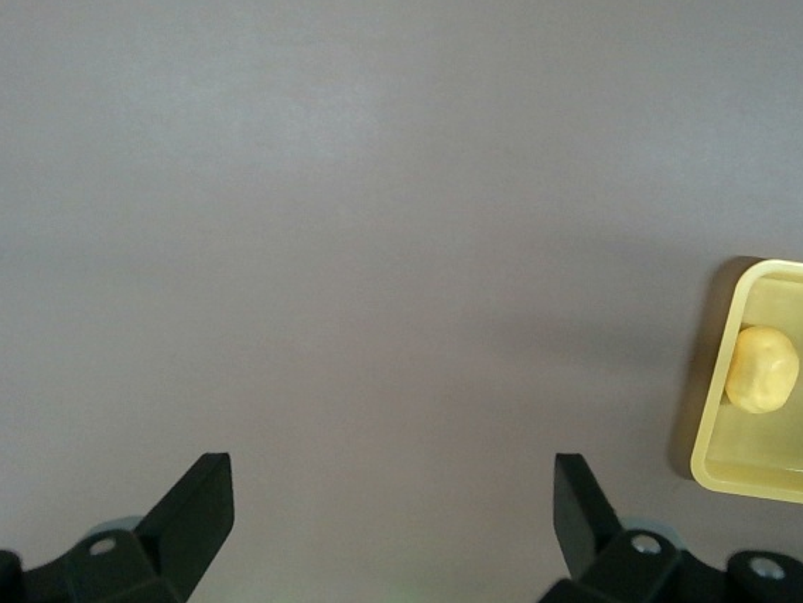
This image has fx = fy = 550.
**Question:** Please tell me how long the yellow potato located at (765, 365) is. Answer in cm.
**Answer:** I'd say 8.8 centimeters.

